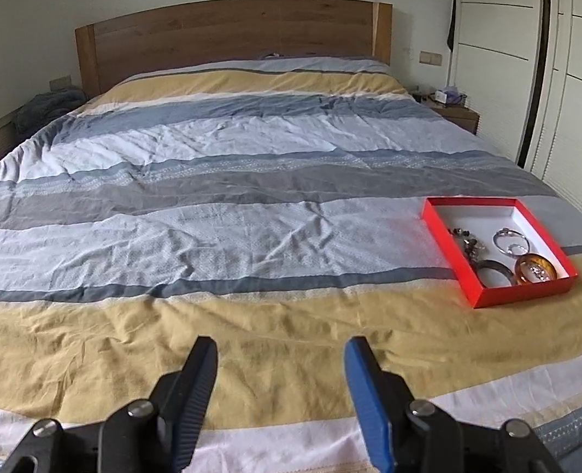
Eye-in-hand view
Please report the distance between the lens and the spot at [264, 35].
Options: 1572 centimetres | 164 centimetres | 349 centimetres | 740 centimetres
164 centimetres

How far does the spot at [541, 245] sit from the spot at [75, 194]?
Options: 46 centimetres | 92 centimetres | 183 centimetres | 23 centimetres
92 centimetres

quick check: the spot at [428, 251] or the spot at [75, 194] closer to cam?
Options: the spot at [428, 251] | the spot at [75, 194]
the spot at [428, 251]

